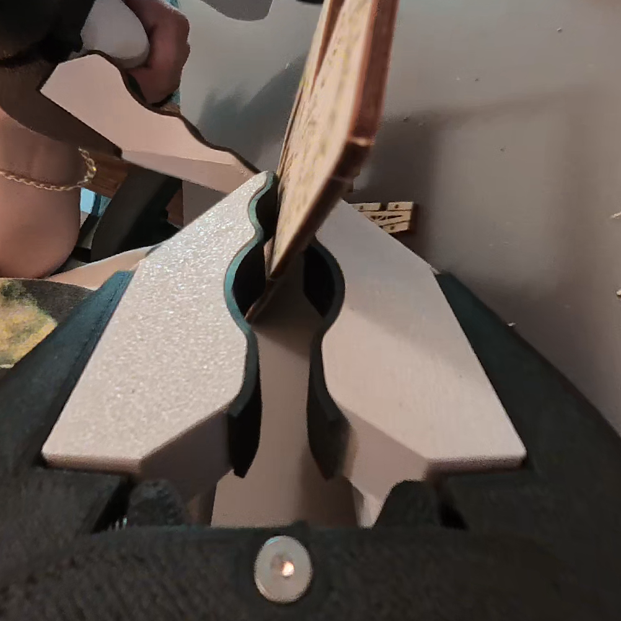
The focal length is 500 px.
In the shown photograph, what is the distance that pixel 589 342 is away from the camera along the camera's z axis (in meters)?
0.109

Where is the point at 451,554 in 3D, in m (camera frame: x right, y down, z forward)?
(0.014, 0.024, 0.057)

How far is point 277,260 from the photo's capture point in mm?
97

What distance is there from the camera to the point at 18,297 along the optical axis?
29.0cm

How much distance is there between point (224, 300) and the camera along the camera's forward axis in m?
0.088

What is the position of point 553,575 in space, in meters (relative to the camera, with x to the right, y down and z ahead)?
(0.024, 0.025, 0.057)

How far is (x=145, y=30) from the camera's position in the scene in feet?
0.679

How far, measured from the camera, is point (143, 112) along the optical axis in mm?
173

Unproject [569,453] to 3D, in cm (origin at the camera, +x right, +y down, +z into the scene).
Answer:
(3.3, 1.7, 7.1)

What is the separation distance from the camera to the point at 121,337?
0.081 metres

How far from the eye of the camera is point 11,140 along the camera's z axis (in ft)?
0.858

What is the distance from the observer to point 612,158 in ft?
0.367
